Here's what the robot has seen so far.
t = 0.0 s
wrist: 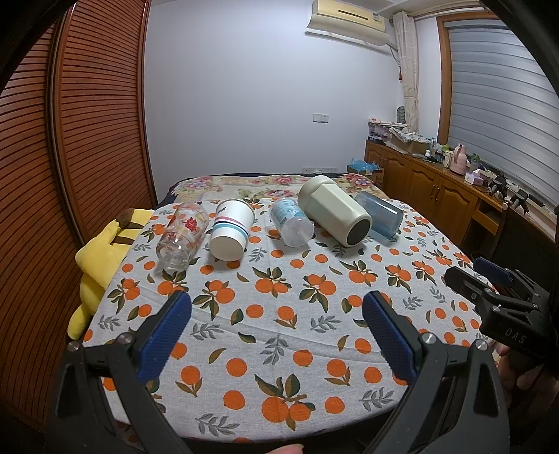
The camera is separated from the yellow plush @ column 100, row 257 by 15.3 inches.
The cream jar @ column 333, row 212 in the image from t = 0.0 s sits 13.7 inches from the camera.
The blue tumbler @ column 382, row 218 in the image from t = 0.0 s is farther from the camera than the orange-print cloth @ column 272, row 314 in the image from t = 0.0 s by 5.4 inches.
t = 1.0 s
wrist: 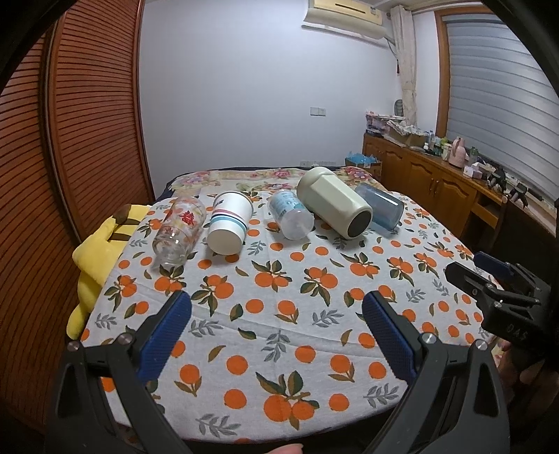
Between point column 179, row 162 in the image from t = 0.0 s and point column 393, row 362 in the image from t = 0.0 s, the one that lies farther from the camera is point column 179, row 162 in the image from t = 0.0 s.
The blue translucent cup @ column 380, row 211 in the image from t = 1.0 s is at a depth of 14.7 inches.
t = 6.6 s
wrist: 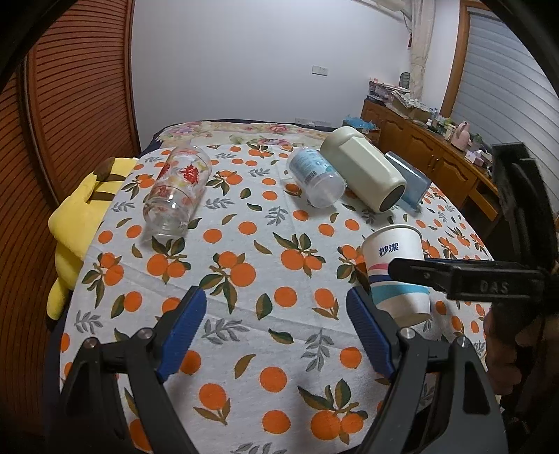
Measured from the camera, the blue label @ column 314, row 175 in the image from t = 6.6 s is 10.2 inches away.
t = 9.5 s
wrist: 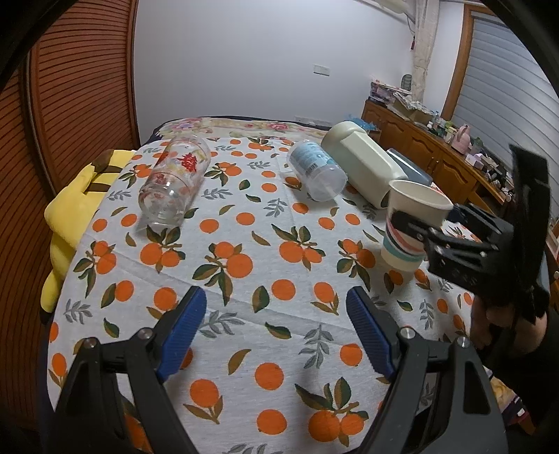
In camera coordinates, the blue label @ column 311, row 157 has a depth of 10.4 inches.
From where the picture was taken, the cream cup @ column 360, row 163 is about 10.9 inches away.
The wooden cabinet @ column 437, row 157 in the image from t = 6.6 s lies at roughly 47.4 inches from the camera.
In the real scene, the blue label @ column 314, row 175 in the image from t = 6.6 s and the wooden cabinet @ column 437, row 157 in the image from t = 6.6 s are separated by 61.4 inches, point to point.
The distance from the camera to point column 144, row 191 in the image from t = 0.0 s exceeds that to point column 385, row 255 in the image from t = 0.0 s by 28.5 inches.
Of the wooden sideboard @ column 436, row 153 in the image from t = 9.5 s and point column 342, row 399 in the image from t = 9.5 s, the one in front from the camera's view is point column 342, row 399 in the image from t = 9.5 s.
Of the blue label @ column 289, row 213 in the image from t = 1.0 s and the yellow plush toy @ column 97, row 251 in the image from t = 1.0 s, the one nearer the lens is the blue label.
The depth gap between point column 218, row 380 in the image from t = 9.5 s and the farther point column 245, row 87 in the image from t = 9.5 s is 61.7 inches.
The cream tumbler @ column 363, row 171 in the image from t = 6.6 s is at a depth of 10.9 inches.
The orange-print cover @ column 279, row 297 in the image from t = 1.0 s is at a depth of 9.9 inches.
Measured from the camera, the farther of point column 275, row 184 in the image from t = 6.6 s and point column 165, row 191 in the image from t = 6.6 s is point column 275, row 184 in the image from t = 6.6 s.
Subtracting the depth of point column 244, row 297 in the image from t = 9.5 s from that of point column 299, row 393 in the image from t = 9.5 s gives -1.9 inches.
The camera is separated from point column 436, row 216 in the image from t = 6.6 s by 13.3 inches.
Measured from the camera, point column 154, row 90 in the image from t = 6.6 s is 57.7 inches away.
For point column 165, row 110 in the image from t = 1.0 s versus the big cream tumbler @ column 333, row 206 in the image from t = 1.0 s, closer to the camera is the big cream tumbler @ column 333, row 206 in the image from t = 1.0 s.
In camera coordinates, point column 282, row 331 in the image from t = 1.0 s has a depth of 8.3 inches.
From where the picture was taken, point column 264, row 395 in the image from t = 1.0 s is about 5.9 inches away.
